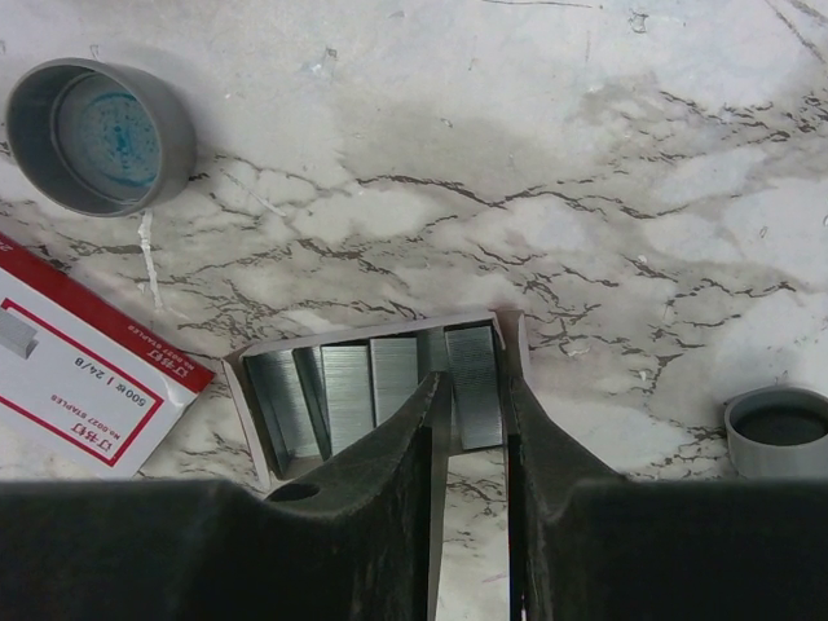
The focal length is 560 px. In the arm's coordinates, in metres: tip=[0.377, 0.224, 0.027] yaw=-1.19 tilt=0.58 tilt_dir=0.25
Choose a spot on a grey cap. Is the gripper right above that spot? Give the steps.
Grey cap: pixel (783, 421)
Where the gripper would land: (477, 371)
Error right in the image ~ 0.085 m
Error up in the image ~ -0.015 m
Image right, in the arm's axes = (cos(yaw), sin(yaw)) = (cos(-1.19), sin(-1.19)) = (0.372, -0.928)
Image up, in the arm's axes = (-sin(yaw), cos(yaw)) = (0.928, 0.372)
Move = error right * image right + error up * image up = 0.085 * (0.372, -0.928) + (-0.015) * (0.928, 0.372) = (0.018, -0.084) m
Goal = tip + move = (0.377, 0.224) + (0.018, -0.084) = (0.395, 0.140) m
Length of the move = sqrt(0.018**2 + (-0.084)**2) = 0.086 m
Lined up (within 0.02 m)? 0.086 >= 0.02, so no
